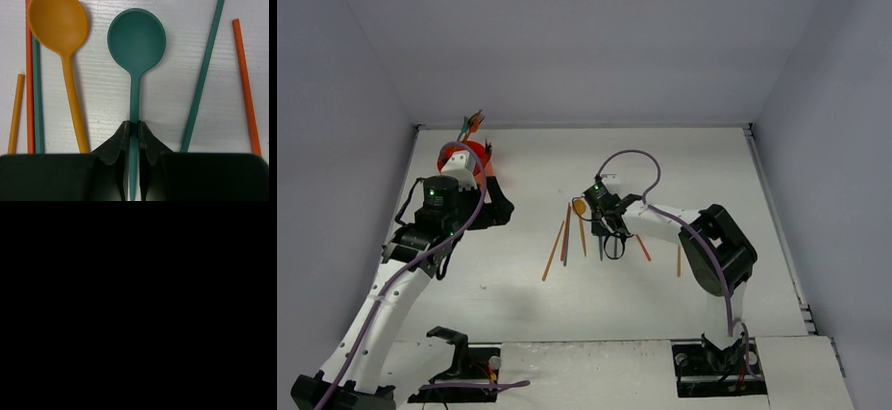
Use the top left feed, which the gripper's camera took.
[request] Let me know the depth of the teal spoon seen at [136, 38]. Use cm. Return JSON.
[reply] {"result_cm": 12.1}
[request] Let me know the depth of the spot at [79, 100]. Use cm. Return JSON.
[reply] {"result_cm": 15.2}
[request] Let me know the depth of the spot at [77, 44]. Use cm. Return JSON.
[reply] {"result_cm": 13.5}
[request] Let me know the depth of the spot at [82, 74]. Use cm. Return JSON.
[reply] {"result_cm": 14.5}
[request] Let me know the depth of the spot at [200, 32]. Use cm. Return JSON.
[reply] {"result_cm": 12.7}
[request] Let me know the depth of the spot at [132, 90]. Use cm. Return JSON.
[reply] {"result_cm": 13.8}
